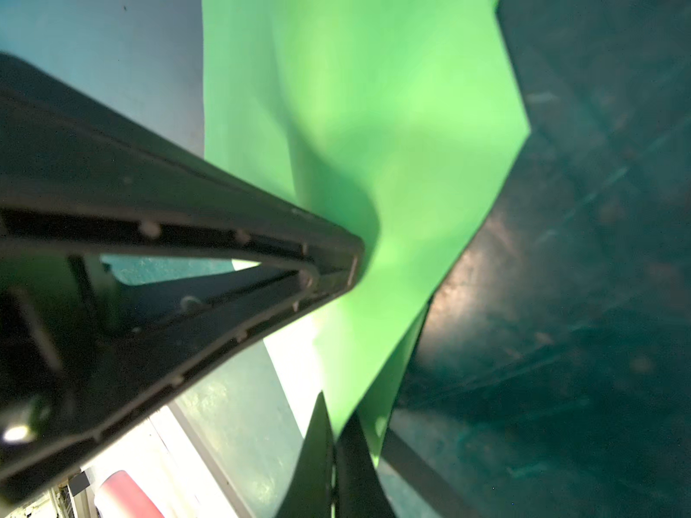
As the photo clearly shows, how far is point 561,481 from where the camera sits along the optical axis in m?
0.067

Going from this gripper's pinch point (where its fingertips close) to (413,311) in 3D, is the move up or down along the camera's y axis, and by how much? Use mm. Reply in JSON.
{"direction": "up", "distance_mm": 33}

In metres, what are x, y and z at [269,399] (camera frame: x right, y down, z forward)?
(-0.032, 0.054, 0.122)

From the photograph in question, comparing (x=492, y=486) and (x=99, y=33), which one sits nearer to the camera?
(x=492, y=486)

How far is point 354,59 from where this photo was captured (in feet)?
0.211

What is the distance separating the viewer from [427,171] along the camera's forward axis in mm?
63

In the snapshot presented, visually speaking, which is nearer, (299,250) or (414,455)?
(299,250)

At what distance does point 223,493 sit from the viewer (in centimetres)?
17.3

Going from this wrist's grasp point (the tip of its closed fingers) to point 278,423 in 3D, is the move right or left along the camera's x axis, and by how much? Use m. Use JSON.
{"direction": "left", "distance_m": 0.021}

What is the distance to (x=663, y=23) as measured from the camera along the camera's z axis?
0.138 feet

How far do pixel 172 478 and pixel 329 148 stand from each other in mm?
264

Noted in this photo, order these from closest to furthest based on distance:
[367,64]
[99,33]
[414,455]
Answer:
[367,64] → [414,455] → [99,33]

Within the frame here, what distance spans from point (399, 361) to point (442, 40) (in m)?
0.069

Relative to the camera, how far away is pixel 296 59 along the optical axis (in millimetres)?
73

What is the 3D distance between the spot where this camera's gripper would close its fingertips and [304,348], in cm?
1.8

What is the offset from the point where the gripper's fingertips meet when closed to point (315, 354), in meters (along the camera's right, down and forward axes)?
(-0.003, -0.016, 0.001)

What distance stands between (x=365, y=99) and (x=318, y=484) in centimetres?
7.9

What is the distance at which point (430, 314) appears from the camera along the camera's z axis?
73 millimetres

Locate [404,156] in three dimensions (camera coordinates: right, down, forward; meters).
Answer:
(0.013, -0.022, 0.065)

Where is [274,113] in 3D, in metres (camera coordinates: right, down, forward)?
(-0.022, -0.041, 0.083)

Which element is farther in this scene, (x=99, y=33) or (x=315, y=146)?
(x=99, y=33)

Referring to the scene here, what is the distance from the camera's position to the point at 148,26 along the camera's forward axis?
0.108 metres

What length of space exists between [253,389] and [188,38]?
131 mm

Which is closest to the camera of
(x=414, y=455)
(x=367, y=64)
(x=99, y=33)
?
(x=367, y=64)

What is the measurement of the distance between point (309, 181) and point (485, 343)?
5.8cm

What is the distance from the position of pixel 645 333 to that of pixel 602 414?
17mm

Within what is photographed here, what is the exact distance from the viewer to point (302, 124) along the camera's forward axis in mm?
78
